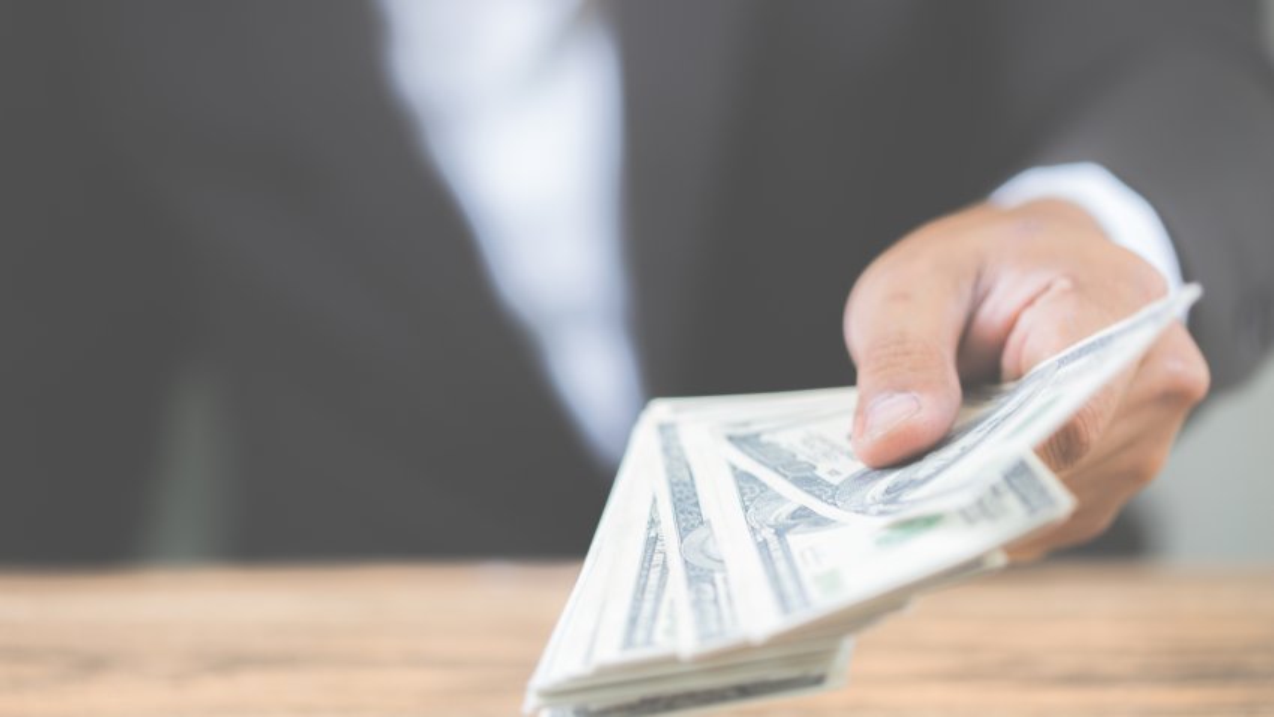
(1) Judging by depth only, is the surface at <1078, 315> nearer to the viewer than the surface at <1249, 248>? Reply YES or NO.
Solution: YES
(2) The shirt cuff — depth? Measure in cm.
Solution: Roughly 41.0 centimetres from the viewpoint.
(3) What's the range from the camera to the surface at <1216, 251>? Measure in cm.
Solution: Roughly 42.0 centimetres from the viewpoint.
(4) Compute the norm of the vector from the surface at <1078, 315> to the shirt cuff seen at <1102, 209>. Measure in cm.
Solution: They're about 10.4 centimetres apart.
